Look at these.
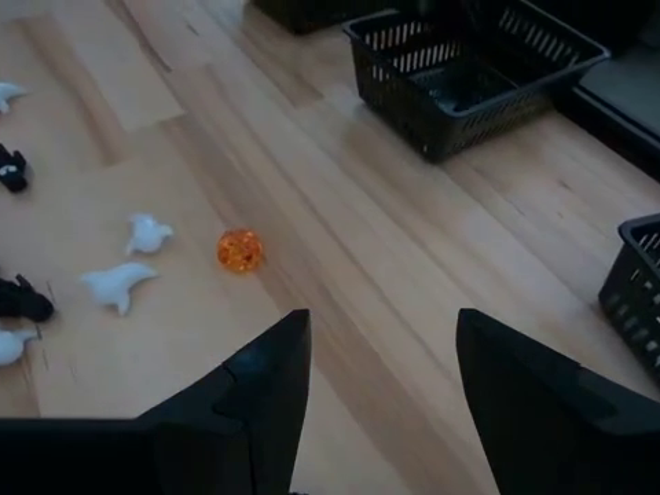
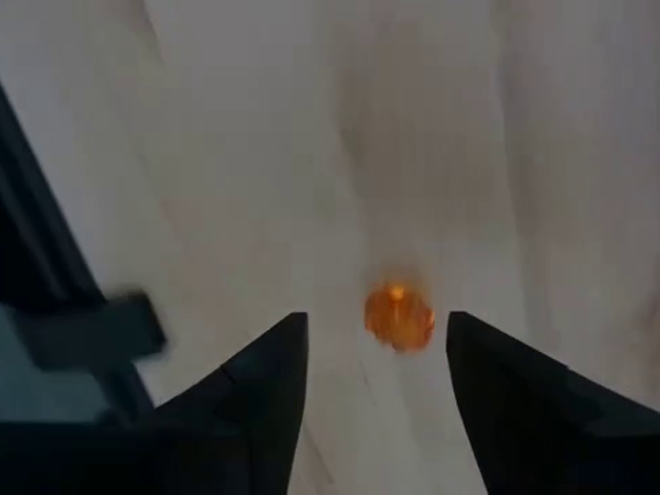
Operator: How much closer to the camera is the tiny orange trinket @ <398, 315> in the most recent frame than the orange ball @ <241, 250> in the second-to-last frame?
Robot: 9.3 cm
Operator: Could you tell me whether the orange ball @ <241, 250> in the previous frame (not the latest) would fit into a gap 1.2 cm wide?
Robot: No
